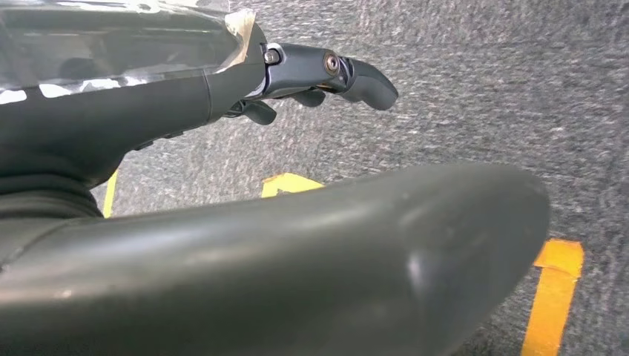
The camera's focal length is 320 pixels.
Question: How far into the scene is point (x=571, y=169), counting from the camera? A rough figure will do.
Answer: Roughly 44 cm.

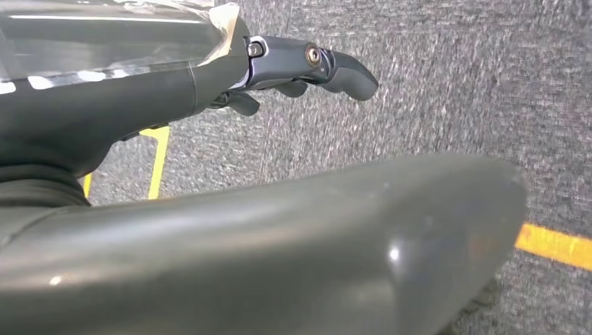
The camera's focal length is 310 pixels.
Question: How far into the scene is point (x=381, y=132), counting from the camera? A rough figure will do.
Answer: Roughly 56 cm.

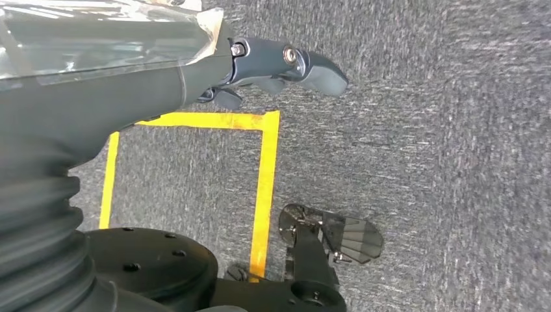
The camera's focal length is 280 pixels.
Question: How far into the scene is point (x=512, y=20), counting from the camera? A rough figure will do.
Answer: Roughly 40 cm.

